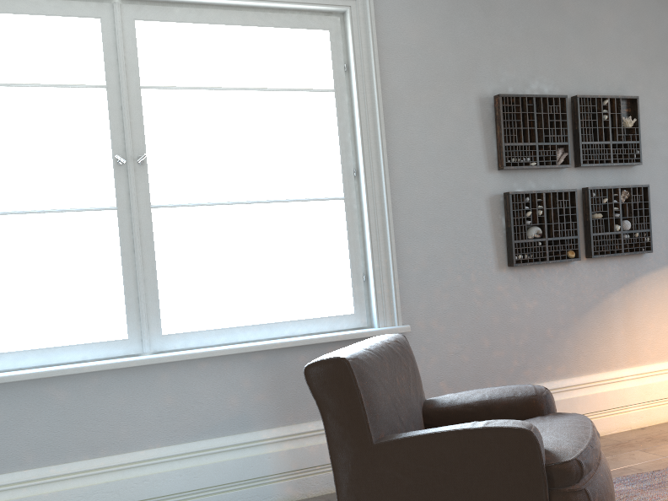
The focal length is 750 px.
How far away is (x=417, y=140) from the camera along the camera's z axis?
400cm

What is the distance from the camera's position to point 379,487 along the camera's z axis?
2.42 meters

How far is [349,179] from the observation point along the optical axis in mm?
3882

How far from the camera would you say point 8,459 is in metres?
3.18

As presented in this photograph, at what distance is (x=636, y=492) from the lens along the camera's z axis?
122 inches

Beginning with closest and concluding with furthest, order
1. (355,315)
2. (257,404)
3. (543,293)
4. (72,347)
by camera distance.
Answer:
(72,347) → (257,404) → (355,315) → (543,293)

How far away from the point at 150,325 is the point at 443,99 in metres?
1.95

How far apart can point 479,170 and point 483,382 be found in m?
1.17

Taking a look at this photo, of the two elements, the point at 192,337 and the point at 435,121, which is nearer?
the point at 192,337

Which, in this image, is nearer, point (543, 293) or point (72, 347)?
point (72, 347)

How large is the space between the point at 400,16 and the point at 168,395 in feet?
7.50

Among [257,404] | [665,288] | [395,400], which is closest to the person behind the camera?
[395,400]

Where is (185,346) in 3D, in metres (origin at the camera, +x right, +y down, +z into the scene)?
(-0.69, 0.45, 3.52)

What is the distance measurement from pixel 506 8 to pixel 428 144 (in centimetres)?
96

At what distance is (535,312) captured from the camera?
421cm

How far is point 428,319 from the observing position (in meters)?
3.95

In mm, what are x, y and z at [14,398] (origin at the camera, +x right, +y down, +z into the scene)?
(-1356, 630, 3206)

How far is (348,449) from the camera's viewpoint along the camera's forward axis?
8.05 feet

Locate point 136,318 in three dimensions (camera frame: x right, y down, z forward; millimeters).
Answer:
(-904, 311, 3446)

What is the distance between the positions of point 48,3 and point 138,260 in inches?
47.4

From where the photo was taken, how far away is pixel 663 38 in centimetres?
469

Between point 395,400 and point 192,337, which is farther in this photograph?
point 192,337

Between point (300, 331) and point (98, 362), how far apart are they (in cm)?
97
